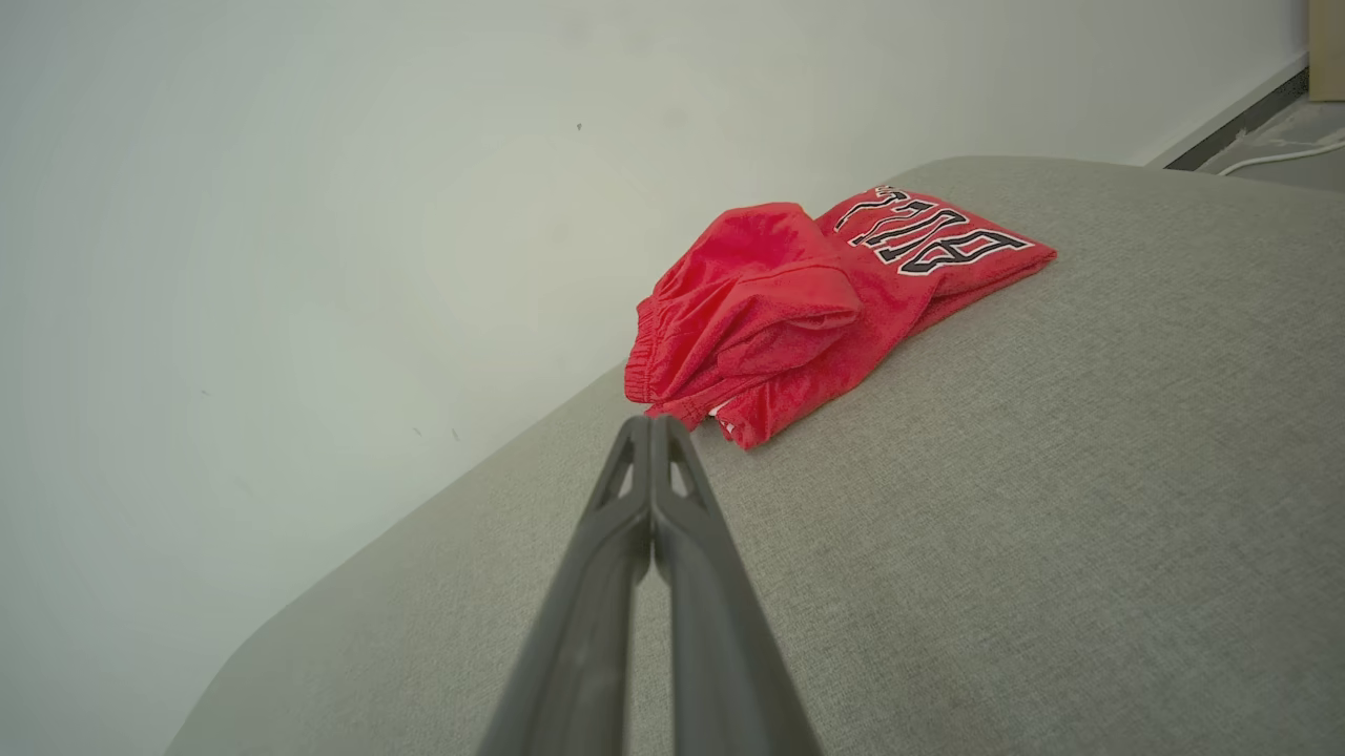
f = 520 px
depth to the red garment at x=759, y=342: 27.9 centimetres
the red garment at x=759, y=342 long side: 23.5 centimetres
